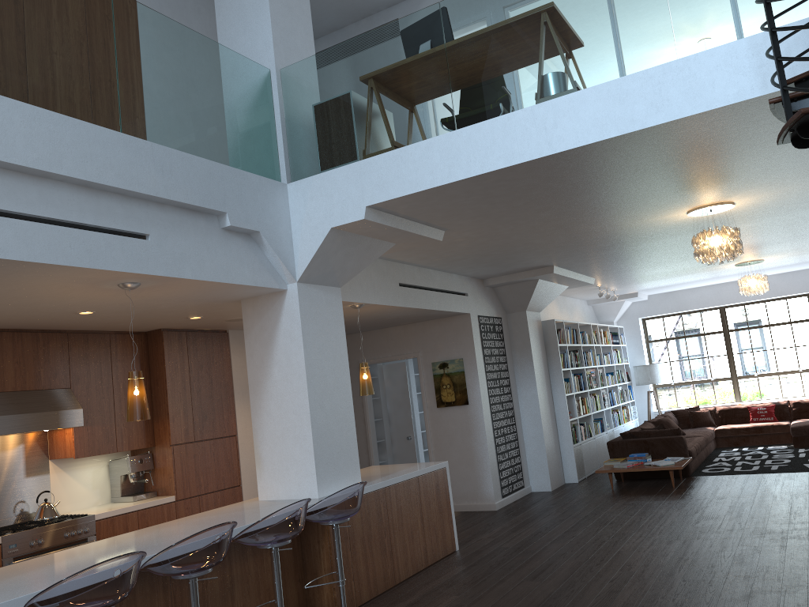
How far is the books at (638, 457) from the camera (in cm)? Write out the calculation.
Edge pixels: (628, 456), (651, 458)
True size ~ 32.6 cm
Size in pixels = sqrt((651 - 628)**2 + (458 - 456)**2) = 23 px
Focal length ~ 700 px
Depth = focal length * true size / size in pixels = 700 * 32.6 / 23 = 992.2 cm
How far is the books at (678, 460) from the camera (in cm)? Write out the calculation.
Edge pixels: (665, 459), (691, 459)
True size ~ 35.5 cm
Size in pixels = 691 - 665 = 26 px
Depth = focal length * true size / size in pixels = 700 * 35.5 / 26 = 955.8 cm
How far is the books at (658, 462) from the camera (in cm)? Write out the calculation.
Edge pixels: (645, 466), (675, 460)
True size ~ 40.6 cm
Size in pixels = sqrt((675 - 645)**2 + (466 - 460)**2) = 31 px
Depth = focal length * true size / size in pixels = 700 * 40.6 / 31 = 916.8 cm
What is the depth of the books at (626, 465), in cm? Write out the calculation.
Edge pixels: (613, 465), (643, 464)
True size ~ 40.4 cm
Size in pixels = sqrt((643 - 613)**2 + (465 - 464)**2) = 30 px
Depth = focal length * true size / size in pixels = 700 * 40.4 / 30 = 942.7 cm
